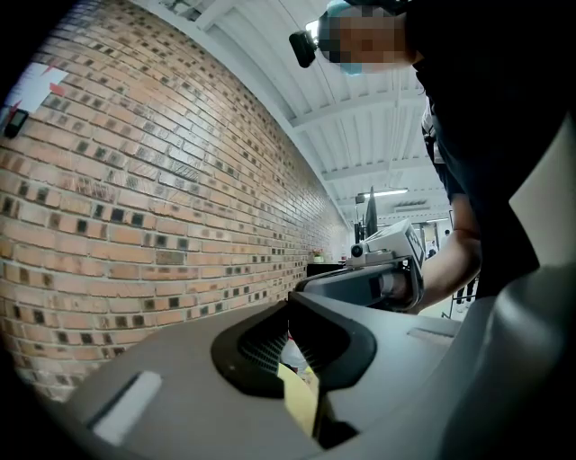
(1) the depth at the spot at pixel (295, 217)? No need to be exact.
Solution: It's roughly 142 centimetres from the lens.
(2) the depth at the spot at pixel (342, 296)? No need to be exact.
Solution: It's roughly 10 centimetres from the lens.
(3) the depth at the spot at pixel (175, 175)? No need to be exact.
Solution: It's roughly 46 centimetres from the lens.
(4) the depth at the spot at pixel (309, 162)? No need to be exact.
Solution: It's roughly 196 centimetres from the lens.
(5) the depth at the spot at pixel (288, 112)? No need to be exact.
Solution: It's roughly 153 centimetres from the lens.
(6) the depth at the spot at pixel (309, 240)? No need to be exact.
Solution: It's roughly 173 centimetres from the lens.
